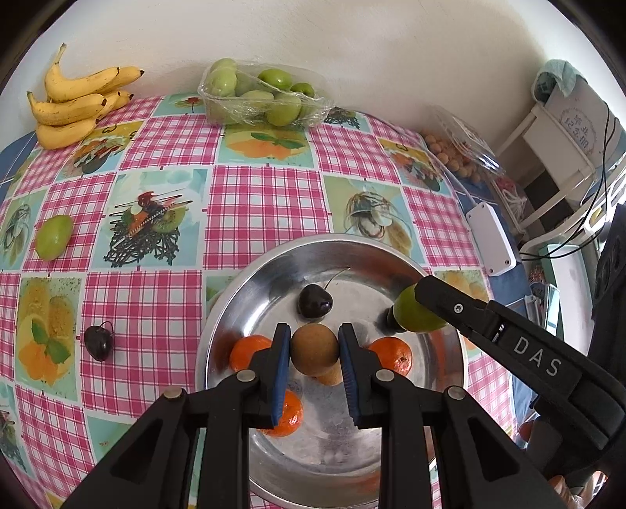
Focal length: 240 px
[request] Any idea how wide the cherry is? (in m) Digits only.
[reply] 0.028
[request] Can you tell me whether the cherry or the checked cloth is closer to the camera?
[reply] cherry
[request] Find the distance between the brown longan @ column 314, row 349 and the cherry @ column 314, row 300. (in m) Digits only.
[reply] 0.079
